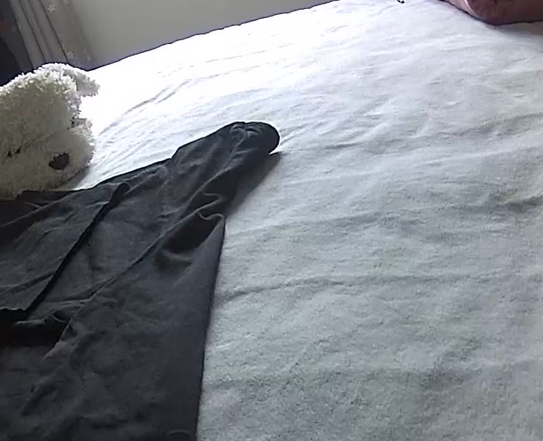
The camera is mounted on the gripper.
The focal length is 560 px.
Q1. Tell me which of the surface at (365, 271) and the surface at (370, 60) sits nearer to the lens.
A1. the surface at (365, 271)

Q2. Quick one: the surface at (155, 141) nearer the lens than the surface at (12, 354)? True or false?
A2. false

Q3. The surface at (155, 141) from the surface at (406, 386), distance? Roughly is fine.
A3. 0.42 meters

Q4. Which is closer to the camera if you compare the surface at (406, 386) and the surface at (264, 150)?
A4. the surface at (406, 386)

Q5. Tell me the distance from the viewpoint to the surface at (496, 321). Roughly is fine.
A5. 0.20 meters

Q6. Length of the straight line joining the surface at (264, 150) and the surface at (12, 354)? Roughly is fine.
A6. 0.23 meters

